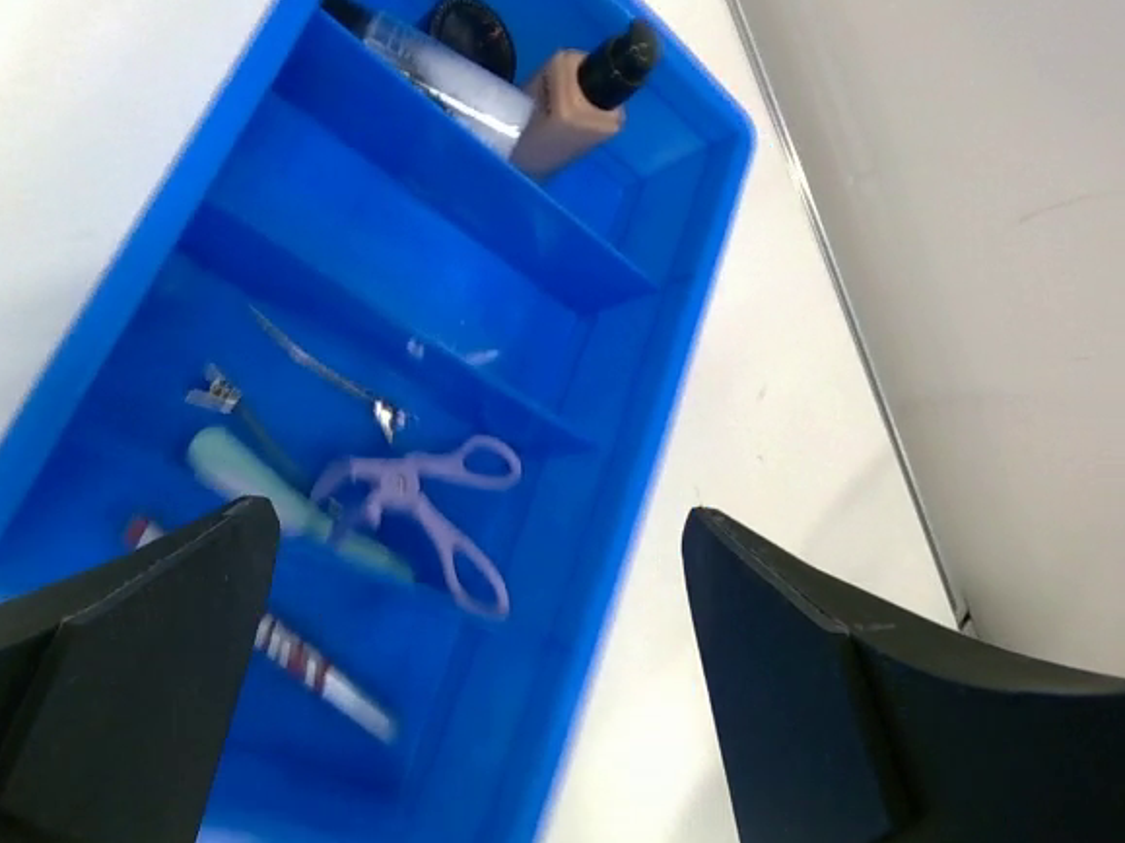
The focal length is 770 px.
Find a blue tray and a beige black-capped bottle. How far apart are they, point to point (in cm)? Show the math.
Blue tray: pixel (519, 309), depth ≈ 36.8 cm
Beige black-capped bottle: pixel (579, 92), depth ≈ 31.1 cm
Gap in the image plane ≈ 8.4 cm
Depth gap = 36.8 - 31.1 = 5.7 cm
Distance = √(gap in the image plane² + depth gap²) = √(8.4² + 5.7²) = 10.2 cm
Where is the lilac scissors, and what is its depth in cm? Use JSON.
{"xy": [395, 476], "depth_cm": 30.4}
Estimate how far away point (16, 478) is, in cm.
18.2
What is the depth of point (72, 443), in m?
0.259
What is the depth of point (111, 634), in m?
0.090
